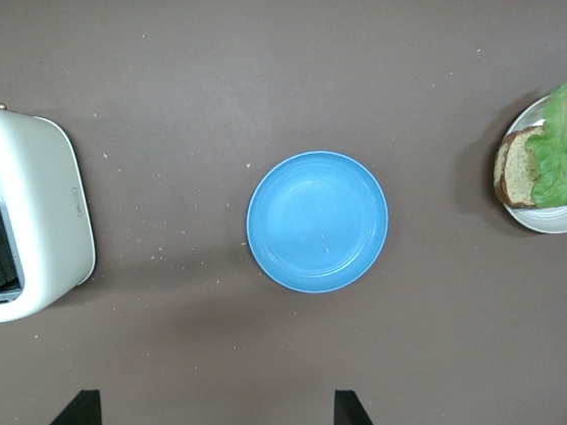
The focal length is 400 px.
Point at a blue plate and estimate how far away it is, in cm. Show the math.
Pixel: (318, 209)
Edge pixels: (247, 221), (388, 221)
Size in pixels = 388 - 247 = 141 px
Physical size ≈ 19.9 cm
Distance from the camera = focal length * physical size / size in pixels = 400 * 19.9 / 141 = 56.5 cm
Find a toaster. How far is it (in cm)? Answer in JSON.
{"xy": [6, 163], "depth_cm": 38.2}
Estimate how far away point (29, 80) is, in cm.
51.6
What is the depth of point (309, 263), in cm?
57.6
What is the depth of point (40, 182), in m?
0.416
